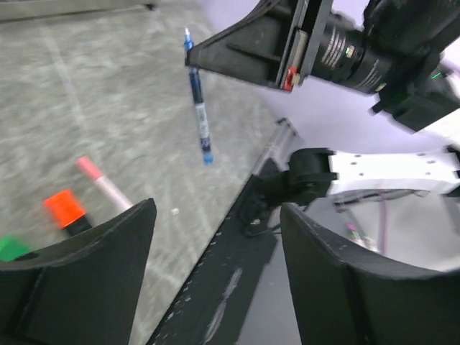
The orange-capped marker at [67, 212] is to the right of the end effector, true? no
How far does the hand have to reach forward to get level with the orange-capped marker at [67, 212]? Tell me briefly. Approx. 6.7 centimeters.
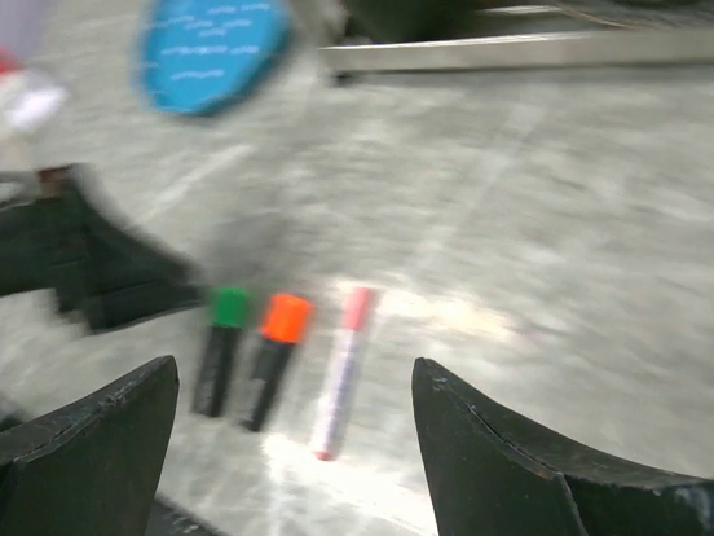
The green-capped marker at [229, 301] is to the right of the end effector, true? no
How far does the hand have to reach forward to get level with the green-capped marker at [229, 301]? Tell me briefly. Approx. 18.4 centimeters.
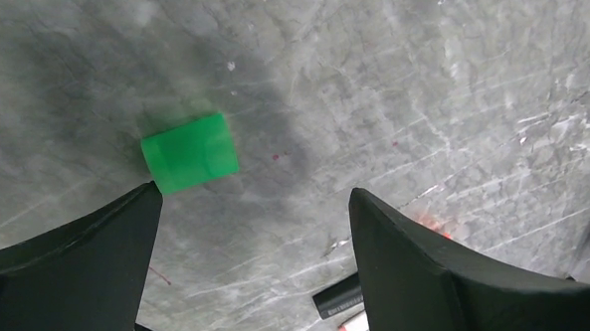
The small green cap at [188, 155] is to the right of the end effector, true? no
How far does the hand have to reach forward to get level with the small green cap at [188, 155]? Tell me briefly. Approx. 0.6 centimeters.
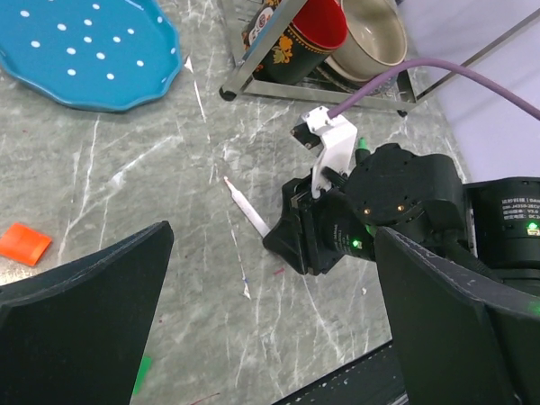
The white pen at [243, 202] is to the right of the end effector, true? no
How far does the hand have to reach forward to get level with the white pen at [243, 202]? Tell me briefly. Approx. 17.9 centimeters.
